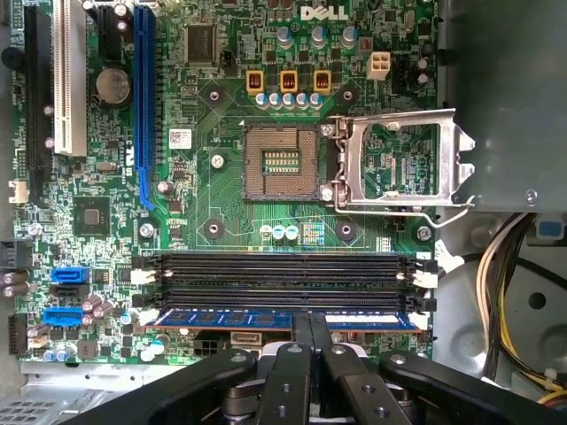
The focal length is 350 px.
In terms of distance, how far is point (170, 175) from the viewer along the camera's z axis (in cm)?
20.1

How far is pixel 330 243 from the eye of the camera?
7.79 inches

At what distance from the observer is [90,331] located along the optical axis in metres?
0.205

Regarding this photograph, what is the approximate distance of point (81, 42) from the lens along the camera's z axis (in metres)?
0.194

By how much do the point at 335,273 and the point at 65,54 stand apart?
0.188 metres

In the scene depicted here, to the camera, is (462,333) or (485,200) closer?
(485,200)

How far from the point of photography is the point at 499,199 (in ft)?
0.488

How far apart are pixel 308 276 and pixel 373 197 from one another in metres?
0.057

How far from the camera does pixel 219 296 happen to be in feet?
0.644

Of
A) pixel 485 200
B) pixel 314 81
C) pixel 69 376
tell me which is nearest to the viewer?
pixel 485 200

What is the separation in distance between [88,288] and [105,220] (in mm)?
41

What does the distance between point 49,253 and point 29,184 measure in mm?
43

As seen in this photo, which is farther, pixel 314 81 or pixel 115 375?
pixel 115 375

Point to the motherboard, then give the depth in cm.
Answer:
[222,222], 20.0 cm

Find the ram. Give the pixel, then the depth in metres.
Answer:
[283,317], 0.189 metres

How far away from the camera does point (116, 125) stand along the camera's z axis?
0.659 feet

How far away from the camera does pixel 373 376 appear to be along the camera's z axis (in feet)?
0.310

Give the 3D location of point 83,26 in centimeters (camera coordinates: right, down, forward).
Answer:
(-11.3, -10.7, 19.5)

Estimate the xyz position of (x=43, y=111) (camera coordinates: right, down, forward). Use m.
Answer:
(-0.134, -0.058, 0.192)
